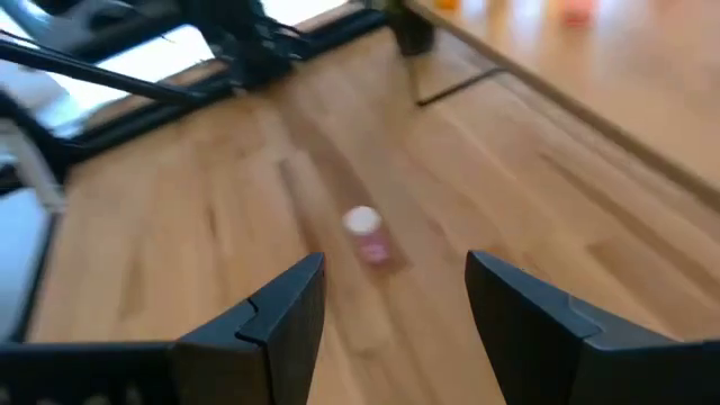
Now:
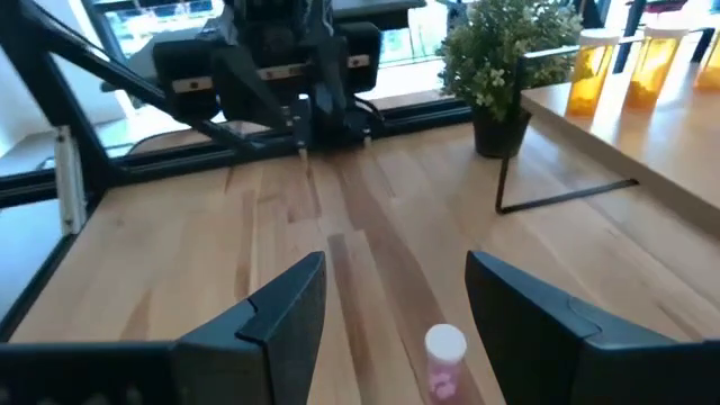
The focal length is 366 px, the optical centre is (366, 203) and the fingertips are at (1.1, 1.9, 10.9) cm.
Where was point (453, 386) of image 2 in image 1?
[386, 252]
